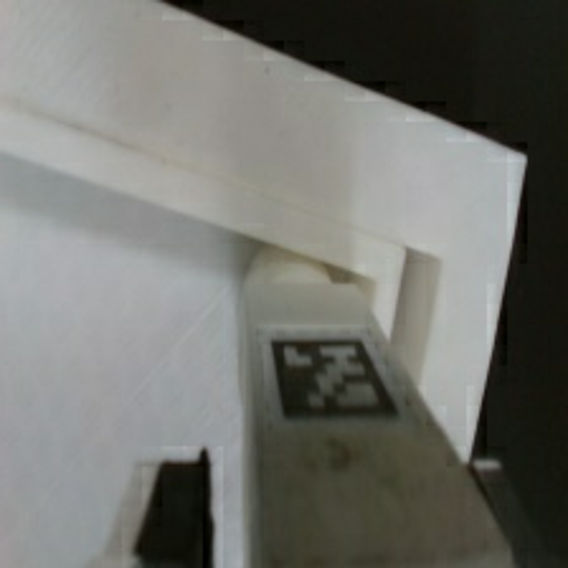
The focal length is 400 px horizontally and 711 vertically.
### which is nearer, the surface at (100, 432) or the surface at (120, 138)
surface at (120, 138)

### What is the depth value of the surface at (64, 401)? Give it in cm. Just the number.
13.6

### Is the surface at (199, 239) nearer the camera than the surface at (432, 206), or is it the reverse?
surface at (432, 206)

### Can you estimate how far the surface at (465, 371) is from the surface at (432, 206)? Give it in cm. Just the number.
3.2

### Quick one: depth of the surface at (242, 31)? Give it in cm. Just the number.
12.4

